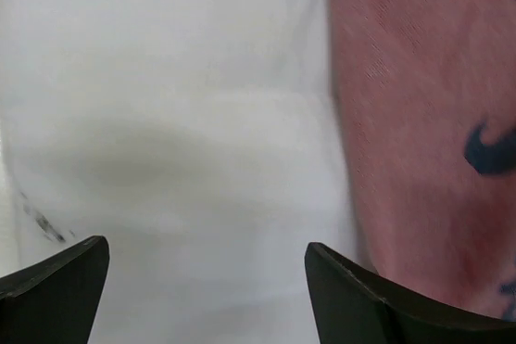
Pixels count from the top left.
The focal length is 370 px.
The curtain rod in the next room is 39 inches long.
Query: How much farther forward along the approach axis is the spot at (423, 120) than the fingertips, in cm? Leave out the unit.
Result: 10.3
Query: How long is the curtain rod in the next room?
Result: The curtain rod in the next room is 39 inches long.
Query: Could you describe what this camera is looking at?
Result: A soft, slightly rumpled white surface that looks like cloth fills most of the view, with a dusty reddish-pink fabric bearing dark blue marks along the right side. Two dark gripper fingers reach in from the bottom, spread apart with nothing visibly held between them.
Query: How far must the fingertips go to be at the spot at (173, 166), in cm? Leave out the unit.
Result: 6.3
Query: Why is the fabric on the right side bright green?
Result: It isn't green; it's a dusty reddish pink.
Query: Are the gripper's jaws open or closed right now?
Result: Open, with a wide gap.
